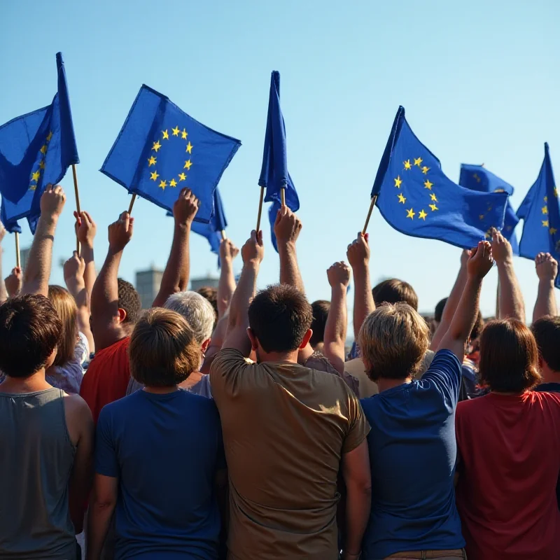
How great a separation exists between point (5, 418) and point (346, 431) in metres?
1.73

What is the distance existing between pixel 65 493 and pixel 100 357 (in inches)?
40.1

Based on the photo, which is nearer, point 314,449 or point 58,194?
point 314,449

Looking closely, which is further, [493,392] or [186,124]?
[186,124]

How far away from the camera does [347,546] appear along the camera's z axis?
3.73m

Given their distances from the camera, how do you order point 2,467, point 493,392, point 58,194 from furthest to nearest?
point 58,194, point 493,392, point 2,467

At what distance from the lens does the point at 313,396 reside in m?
3.54

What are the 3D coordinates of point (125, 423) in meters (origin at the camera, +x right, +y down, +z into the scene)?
(-0.80, 0.74, 3.57)

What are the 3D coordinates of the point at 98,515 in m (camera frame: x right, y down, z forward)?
(-0.94, 1.22, 3.58)

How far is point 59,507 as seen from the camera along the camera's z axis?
3.52 m

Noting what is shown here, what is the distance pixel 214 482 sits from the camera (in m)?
3.76

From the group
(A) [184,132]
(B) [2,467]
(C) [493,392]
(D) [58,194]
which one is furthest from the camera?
(A) [184,132]

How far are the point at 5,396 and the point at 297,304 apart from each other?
1579mm

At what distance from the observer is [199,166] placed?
668 centimetres

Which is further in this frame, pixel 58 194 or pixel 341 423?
pixel 58 194

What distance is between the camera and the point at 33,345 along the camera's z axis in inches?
140

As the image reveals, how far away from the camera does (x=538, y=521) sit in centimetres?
388

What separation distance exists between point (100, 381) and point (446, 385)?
2072mm

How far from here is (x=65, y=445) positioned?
11.5 feet

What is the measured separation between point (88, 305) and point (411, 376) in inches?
129

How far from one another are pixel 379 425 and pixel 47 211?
312 cm

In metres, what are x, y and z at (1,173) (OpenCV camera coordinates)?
(-2.72, -1.04, 6.73)

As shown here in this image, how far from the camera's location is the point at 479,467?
12.9 feet
